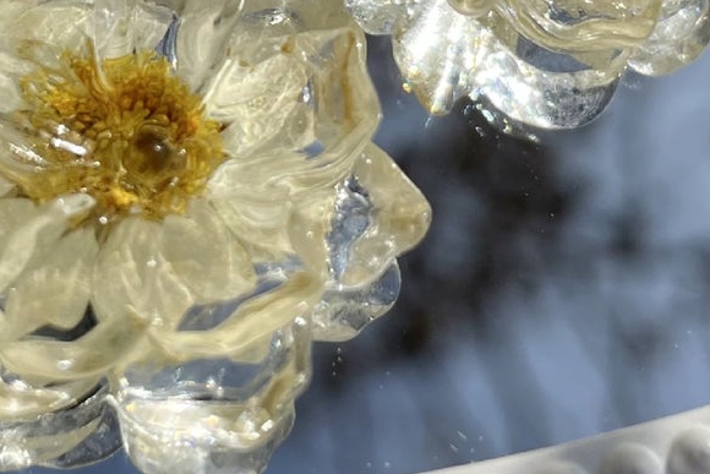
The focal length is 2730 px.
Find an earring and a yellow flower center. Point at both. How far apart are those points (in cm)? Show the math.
Earring: pixel (55, 134), depth ≈ 14.2 cm
Yellow flower center: pixel (119, 135), depth ≈ 14.2 cm
Gap across the image ≈ 0.3 cm
Depth gap = 14.2 - 14.2 = 0.0 cm
Straight-line distance = √(gap across the image² + depth gap²) = √(0.3² + 0.0²) = 0.3 cm
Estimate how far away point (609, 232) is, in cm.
16.4
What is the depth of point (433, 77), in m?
0.16
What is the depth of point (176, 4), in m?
0.14
